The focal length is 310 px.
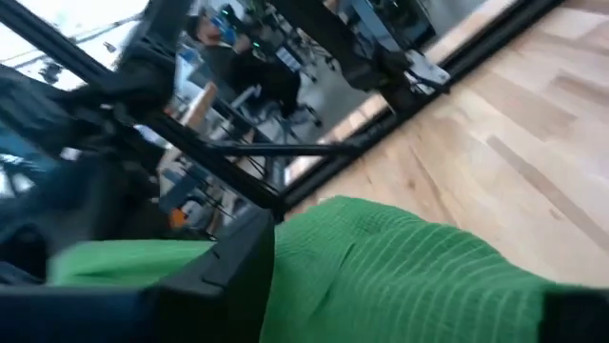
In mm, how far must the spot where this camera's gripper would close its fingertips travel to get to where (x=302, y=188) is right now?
606

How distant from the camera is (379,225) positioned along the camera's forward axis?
3.63 inches

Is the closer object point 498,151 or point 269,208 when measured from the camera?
point 498,151

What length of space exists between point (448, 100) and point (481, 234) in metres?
0.275

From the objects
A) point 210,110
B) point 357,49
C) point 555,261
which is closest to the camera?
point 555,261

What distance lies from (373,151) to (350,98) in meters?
2.240

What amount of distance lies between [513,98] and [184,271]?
518mm

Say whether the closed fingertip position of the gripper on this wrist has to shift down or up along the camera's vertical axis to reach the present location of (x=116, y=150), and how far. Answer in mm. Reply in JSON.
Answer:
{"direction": "up", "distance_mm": 35}

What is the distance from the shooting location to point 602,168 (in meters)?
0.308

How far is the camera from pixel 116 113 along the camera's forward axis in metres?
0.281

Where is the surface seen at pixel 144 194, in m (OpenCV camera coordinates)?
(-0.122, 0.020, 0.235)

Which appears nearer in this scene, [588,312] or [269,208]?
[588,312]

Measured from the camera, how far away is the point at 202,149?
61.8cm

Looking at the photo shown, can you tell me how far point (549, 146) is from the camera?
36.1 centimetres

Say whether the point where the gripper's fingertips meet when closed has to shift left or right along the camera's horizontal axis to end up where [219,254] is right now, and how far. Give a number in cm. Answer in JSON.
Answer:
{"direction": "left", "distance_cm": 2.9}

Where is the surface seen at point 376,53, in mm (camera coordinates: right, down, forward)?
(124, -194, 516)

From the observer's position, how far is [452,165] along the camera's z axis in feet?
1.481

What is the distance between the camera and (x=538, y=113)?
0.398m

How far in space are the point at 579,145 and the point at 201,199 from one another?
79.58 inches

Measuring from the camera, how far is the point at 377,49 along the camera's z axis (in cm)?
52.0

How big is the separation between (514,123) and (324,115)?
256.0 cm

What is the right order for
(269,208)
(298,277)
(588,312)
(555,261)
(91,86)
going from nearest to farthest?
(588,312) < (298,277) < (91,86) < (555,261) < (269,208)

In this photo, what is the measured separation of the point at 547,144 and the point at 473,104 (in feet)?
0.489

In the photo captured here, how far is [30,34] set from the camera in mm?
495

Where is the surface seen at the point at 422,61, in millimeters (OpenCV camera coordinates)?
(232, -210, 596)

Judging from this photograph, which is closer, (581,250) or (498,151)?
(581,250)

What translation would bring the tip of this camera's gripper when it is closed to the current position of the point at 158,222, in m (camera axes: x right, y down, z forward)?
(-0.119, 0.022, 0.121)
